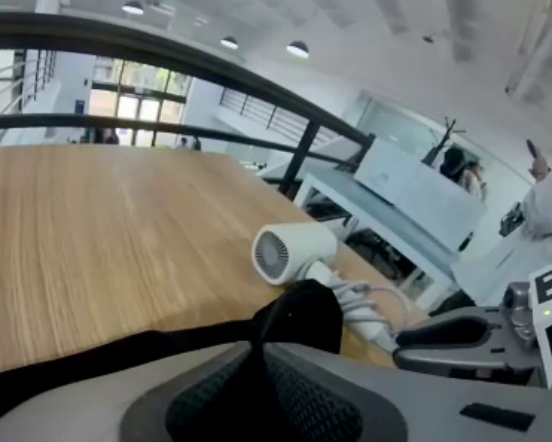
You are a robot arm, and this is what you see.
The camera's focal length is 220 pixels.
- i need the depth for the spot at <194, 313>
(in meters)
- From the lens, the spot at <194, 313> is about 0.20 m away.
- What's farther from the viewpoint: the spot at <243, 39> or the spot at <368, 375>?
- Between the spot at <243, 39> and the spot at <368, 375>, the one lying at greater depth is the spot at <243, 39>.
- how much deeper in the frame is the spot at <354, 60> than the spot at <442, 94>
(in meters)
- Depth-wise, the spot at <354, 60> exceeds the spot at <442, 94> by 0.73 m.
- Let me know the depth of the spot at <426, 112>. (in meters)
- The spot at <426, 112> is at a depth of 3.98 m.
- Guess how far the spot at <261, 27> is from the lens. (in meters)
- In camera coordinates, the spot at <261, 27> has a depth of 5.11 m.
